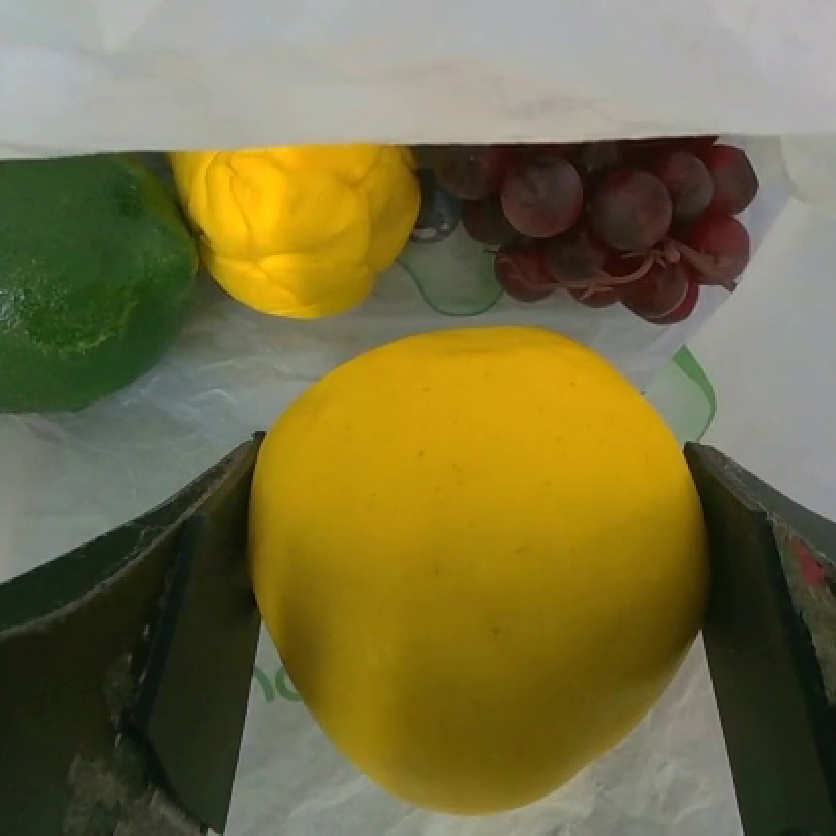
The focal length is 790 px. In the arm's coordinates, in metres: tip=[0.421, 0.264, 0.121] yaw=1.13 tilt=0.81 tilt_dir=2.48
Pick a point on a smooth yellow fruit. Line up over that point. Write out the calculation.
Smooth yellow fruit: pixel (478, 573)
Spot straight below the gripper: (484, 462)
Gap right in the picture ≈ -0.010 m
Gap up in the picture ≈ -0.007 m
Picture right, in the arm's axes = (cos(yaw), sin(yaw)) = (cos(1.13), sin(1.13)) = (0.427, 0.904)
Picture up, in the arm's axes = (-sin(yaw), cos(yaw)) = (-0.904, 0.427)
Move = gap right × picture right + gap up × picture up = -0.010 × (0.427, 0.904) + (-0.007) × (-0.904, 0.427) = (0.002, -0.012) m
Target = tip + move = (0.421, 0.264) + (0.002, -0.012) = (0.423, 0.252) m
Distance to move = √(0.002² + (-0.012)²) = 0.012 m
Lined up to begin with (within 0.02 m)? 0.012 < 0.02, so yes
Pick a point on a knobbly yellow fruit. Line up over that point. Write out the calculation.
Knobbly yellow fruit: pixel (296, 225)
Spot straight below the gripper: (484, 462)
Gap right in the picture ≈ -0.033 m
Gap up in the picture ≈ 0.047 m
Picture right, in the arm's axes = (cos(yaw), sin(yaw)) = (cos(1.13), sin(1.13)) = (0.427, 0.904)
Picture up, in the arm's axes = (-sin(yaw), cos(yaw)) = (-0.904, 0.427)
Move = gap right × picture right + gap up × picture up = -0.033 × (0.427, 0.904) + 0.047 × (-0.904, 0.427) = (-0.057, -0.010) m
Target = tip + move = (0.421, 0.264) + (-0.057, -0.010) = (0.364, 0.254) m
Distance to move = √((-0.057)² + (-0.010)²) = 0.058 m
Lined up to begin with (within 0.02 m)? 0.058 ≥ 0.02, so no
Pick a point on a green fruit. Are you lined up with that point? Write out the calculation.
Green fruit: pixel (13, 280)
Spot straight below the gripper: (484, 462)
Gap right in the picture ≈ -0.091 m
Gap up in the picture ≈ 0.036 m
Picture right, in the arm's axes = (cos(yaw), sin(yaw)) = (cos(1.13), sin(1.13)) = (0.427, 0.904)
Picture up, in the arm's axes = (-sin(yaw), cos(yaw)) = (-0.904, 0.427)
Move = gap right × picture right + gap up × picture up = -0.091 × (0.427, 0.904) + 0.036 × (-0.904, 0.427) = (-0.071, -0.067) m
Target = tip + move = (0.421, 0.264) + (-0.071, -0.067) = (0.350, 0.197) m
Distance to move = √((-0.071)² + (-0.067)²) = 0.098 m
Lined up (within 0.02 m)? 0.098 ≥ 0.02, so no
